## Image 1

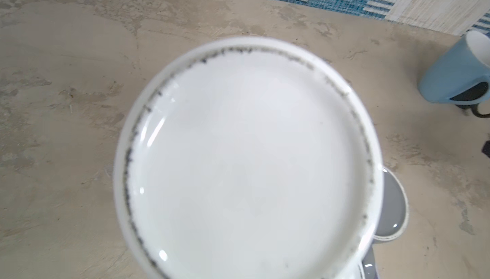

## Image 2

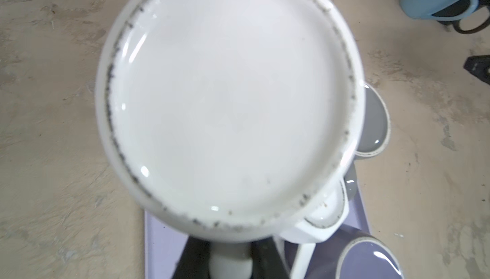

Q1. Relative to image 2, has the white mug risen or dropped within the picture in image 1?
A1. dropped

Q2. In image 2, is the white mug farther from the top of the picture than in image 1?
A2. no

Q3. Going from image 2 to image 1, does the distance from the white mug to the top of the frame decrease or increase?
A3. increase

